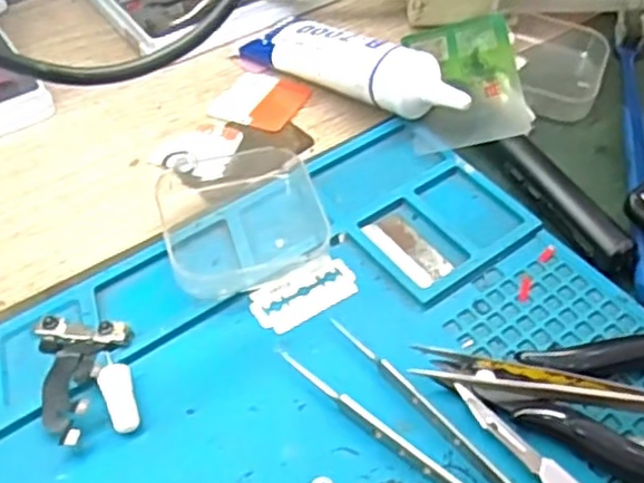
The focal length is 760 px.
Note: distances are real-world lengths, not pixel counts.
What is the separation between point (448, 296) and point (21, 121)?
218 millimetres

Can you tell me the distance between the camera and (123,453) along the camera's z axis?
25.6 centimetres

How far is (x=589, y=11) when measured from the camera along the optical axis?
423 mm

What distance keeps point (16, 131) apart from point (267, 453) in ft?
0.675

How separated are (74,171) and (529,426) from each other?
224 mm

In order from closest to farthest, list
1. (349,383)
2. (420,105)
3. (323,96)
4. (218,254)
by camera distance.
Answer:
(349,383), (218,254), (420,105), (323,96)

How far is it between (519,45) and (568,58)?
0.089 feet

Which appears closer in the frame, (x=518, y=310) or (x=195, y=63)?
(x=518, y=310)

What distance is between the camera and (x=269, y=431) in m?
0.261

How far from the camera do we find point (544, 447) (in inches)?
10.00

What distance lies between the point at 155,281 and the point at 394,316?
0.094 metres

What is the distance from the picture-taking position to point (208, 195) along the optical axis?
34.1 centimetres

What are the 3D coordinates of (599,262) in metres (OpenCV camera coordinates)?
(0.114, 0.009, 0.308)

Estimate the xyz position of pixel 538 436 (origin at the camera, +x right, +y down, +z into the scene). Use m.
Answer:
(0.074, 0.067, 0.257)

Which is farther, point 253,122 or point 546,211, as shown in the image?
point 253,122

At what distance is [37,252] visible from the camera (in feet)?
1.043

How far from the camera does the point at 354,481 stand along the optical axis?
0.250 meters

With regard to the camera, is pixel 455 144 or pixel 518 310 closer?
pixel 518 310

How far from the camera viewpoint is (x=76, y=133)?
0.365m

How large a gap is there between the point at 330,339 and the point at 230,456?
5.8 centimetres

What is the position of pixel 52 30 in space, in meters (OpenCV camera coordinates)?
(-0.145, -0.113, 0.420)

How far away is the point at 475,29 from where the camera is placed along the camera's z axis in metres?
0.382

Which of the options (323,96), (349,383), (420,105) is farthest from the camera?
(323,96)
